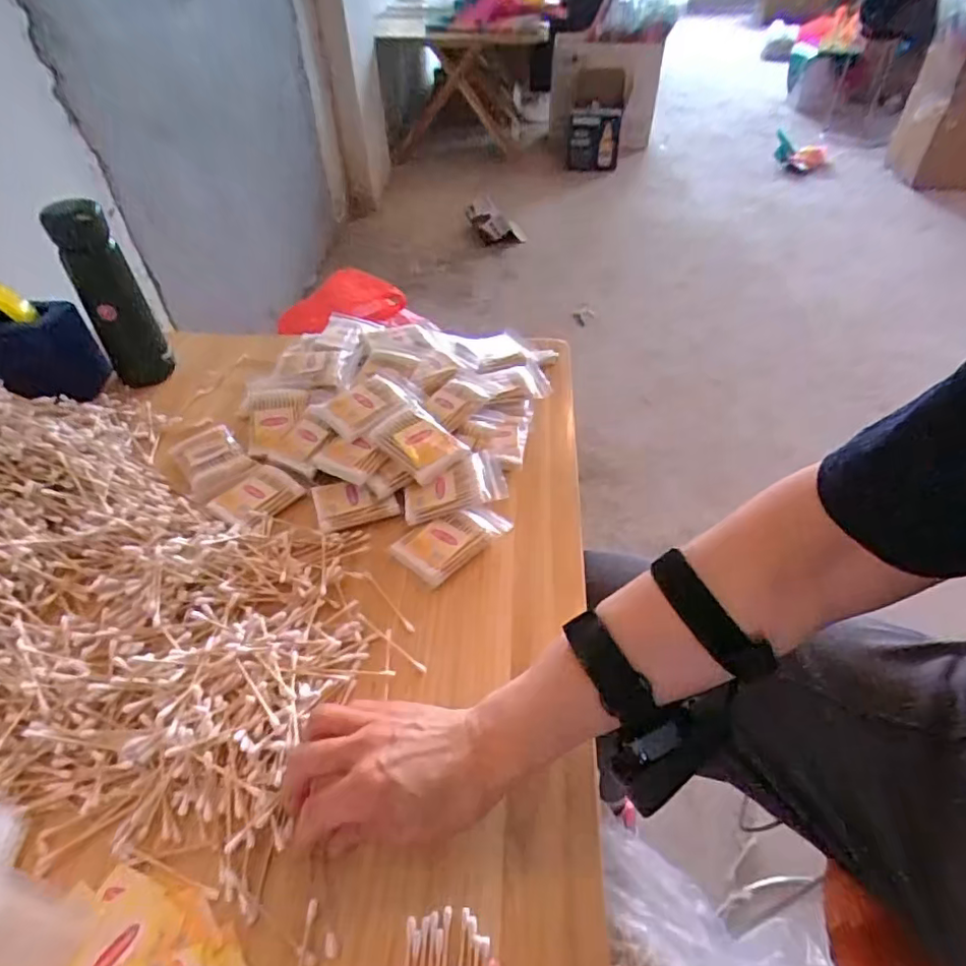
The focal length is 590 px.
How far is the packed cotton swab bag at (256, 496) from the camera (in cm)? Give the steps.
Opposite edges: (228, 519), (286, 472)
True span ≈ 7.5 cm
Span in pixels = √((286 − 228)² + (519 − 472)²) = 75 px
Depth = focal length × true span ÷ span in pixels = 590 × 7.5 ÷ 75 = 59.0 cm
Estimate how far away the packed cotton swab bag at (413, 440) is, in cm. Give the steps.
Opposite edges: (389, 416), (447, 468)
True span ≈ 7.8 cm
Span in pixels = √((447 − 389)² + (468 − 416)²) = 78 px
Depth = focal length × true span ÷ span in pixels = 590 × 7.8 ÷ 78 = 59.0 cm
